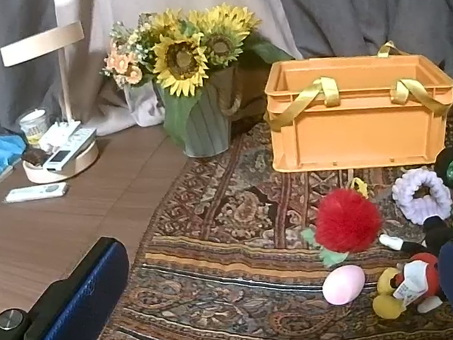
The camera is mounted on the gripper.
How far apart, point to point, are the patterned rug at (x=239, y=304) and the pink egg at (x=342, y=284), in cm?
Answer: 11 cm
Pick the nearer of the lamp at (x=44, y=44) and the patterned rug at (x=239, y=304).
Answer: The patterned rug
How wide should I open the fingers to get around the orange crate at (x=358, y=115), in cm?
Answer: 29 cm
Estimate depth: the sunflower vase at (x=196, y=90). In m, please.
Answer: 0.56 m
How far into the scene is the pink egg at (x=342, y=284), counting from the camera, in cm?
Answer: 36 cm
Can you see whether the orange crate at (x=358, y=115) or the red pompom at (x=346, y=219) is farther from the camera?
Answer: The orange crate
